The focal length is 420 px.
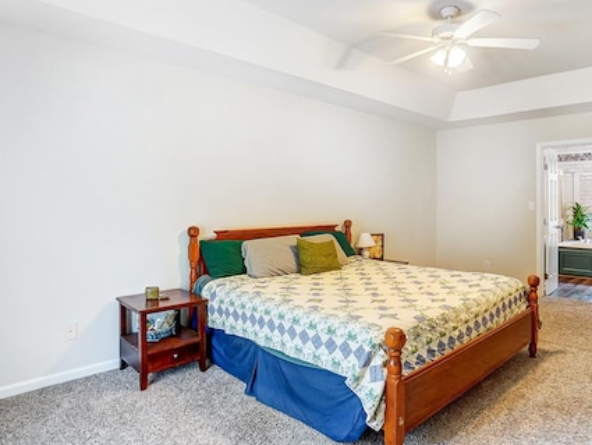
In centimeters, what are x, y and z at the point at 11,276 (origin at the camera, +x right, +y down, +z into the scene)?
(-189, 36, 313)

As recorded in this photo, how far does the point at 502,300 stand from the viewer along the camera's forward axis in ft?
10.0

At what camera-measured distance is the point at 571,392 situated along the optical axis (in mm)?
2738

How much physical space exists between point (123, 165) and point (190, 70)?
103 centimetres

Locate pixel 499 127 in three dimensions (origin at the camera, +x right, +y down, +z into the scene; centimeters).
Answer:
(294, -137, 576)

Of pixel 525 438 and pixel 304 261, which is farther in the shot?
pixel 304 261

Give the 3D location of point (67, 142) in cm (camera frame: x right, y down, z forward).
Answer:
(-164, -59, 327)

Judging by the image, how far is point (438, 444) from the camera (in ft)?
7.44

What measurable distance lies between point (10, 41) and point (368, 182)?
12.4ft

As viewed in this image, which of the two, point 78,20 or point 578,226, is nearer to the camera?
point 78,20

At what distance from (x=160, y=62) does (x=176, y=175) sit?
0.95 metres

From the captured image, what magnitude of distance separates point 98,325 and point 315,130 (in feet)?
9.31

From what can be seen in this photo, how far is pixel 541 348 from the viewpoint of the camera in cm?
358

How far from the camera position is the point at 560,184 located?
292 inches

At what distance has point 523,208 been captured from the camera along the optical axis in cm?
558

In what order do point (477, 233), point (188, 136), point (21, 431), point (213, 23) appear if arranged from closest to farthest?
point (21, 431), point (213, 23), point (188, 136), point (477, 233)

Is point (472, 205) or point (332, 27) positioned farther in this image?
point (472, 205)

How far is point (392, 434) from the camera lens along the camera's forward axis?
206 centimetres

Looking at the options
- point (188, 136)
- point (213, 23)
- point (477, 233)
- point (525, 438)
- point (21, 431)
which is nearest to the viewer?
point (525, 438)

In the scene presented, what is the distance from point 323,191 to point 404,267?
1341 mm

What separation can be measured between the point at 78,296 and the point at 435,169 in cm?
512

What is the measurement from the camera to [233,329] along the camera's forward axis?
321 centimetres

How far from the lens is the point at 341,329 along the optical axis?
2.36 metres
